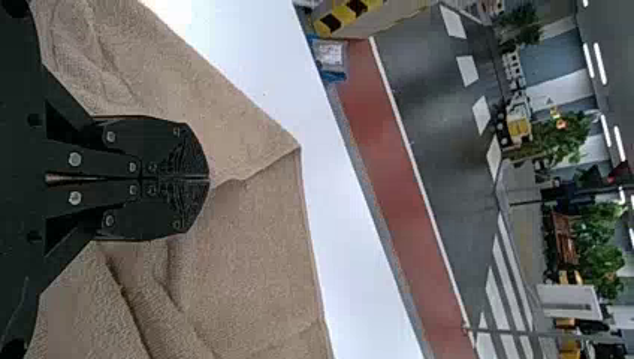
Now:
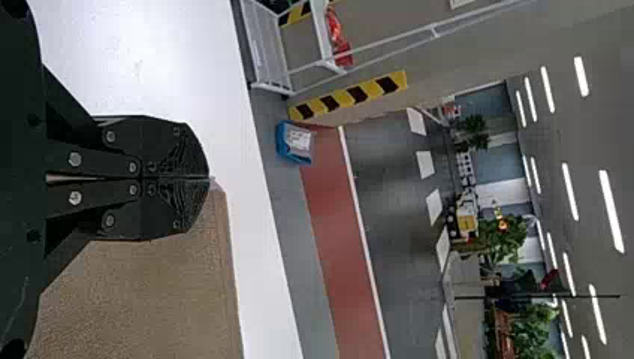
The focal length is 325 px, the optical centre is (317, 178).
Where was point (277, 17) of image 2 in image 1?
out of view
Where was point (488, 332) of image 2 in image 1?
[547, 237]
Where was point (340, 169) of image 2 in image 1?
[376, 84]
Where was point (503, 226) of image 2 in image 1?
[561, 125]
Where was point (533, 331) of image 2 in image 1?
[596, 230]
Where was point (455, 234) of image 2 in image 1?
[506, 141]
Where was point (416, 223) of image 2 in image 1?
[463, 135]
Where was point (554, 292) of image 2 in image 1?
[620, 185]
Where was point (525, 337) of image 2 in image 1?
[588, 236]
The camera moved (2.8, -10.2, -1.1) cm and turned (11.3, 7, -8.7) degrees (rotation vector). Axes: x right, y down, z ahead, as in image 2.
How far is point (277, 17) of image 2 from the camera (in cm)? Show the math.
Match in image 1: out of view, so can't triangulate
Depth by eye ≈ 213.3 cm
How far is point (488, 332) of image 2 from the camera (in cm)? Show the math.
Match in image 1: (547, 237)
Lens distortion: small
With the camera's turn undone = (547, 237) rotated by (-11.3, -7, 8.7) degrees = (489, 331)
Shift in x = 489 − 488 = 1 px, too small to triangulate
Depth by eye ≈ 966.4 cm
